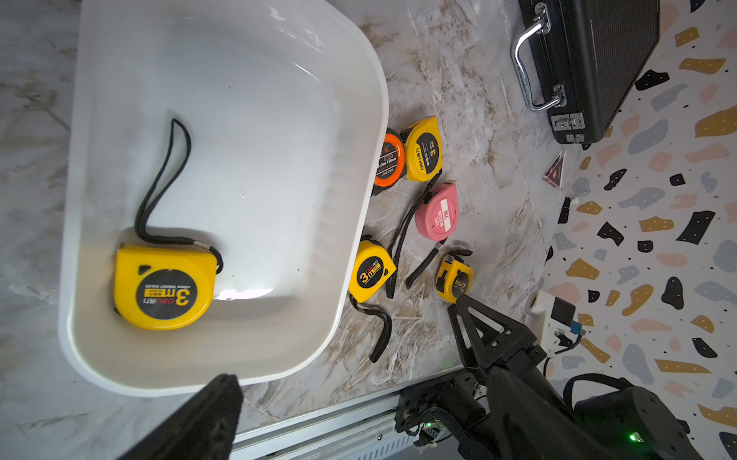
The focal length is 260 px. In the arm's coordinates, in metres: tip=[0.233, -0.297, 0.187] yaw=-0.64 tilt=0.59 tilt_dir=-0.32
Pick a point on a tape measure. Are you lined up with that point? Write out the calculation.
Tape measure: pixel (420, 136)
Going straight down, the gripper lands at: (261, 250)
Gap right in the image ~ 0.159 m
Gap up in the image ~ 0.095 m
Image right, in the arm's axes = (cos(yaw), sin(yaw)) = (cos(-0.64), sin(-0.64)) = (0.802, -0.597)
Image up, in the arm's axes = (-sin(yaw), cos(yaw)) = (0.597, 0.802)
Move = gap right * image right + gap up * image up = 0.159 * (0.802, -0.597) + 0.095 * (0.597, 0.802) = (0.184, -0.019) m
Goal = tip + move = (0.233, -0.297) + (0.184, -0.019) = (0.417, -0.316) m
Length of the move = sqrt(0.184**2 + (-0.019)**2) = 0.185 m
Lined up (within 0.02 m)? 0.185 >= 0.02, so no
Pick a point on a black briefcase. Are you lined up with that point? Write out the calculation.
Black briefcase: pixel (592, 39)
Going straight down, the gripper lands at: (261, 250)
Gap right in the image ~ 0.380 m
Gap up in the image ~ 0.202 m
Image right, in the arm's axes = (cos(yaw), sin(yaw)) = (cos(-0.64), sin(-0.64)) = (0.802, -0.597)
Image up, in the arm's axes = (-sin(yaw), cos(yaw)) = (0.597, 0.802)
Move = gap right * image right + gap up * image up = 0.380 * (0.802, -0.597) + 0.202 * (0.597, 0.802) = (0.425, -0.065) m
Goal = tip + move = (0.233, -0.297) + (0.425, -0.065) = (0.658, -0.362) m
Length of the move = sqrt(0.425**2 + (-0.065)**2) = 0.430 m
Lined up (within 0.02 m)? 0.430 >= 0.02, so no
